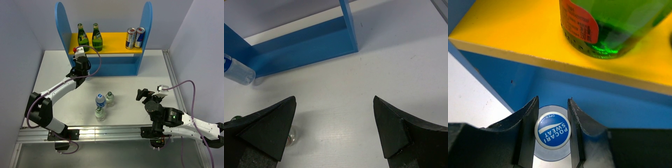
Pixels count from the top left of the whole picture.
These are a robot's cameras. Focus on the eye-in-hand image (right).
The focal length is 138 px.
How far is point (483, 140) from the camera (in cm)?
4.5
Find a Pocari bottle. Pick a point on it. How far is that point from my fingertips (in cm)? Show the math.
Where the fingertips would meet: at (553, 101), depth: about 14.9 cm
Pocari bottle: at (552, 130), depth: about 10.6 cm
Forward = object depth - fingertip depth = 10.6 - 14.9 = -4.3 cm
Right of the fingertips: about 0.1 cm
Down from the fingertips: about 1.8 cm
Distance = sqrt(forward^2 + right^2 + down^2) = sqrt((-4.3)^2 + 0.1^2 + 1.8^2) = 4.7 cm
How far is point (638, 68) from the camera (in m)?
0.099
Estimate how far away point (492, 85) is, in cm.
17.7
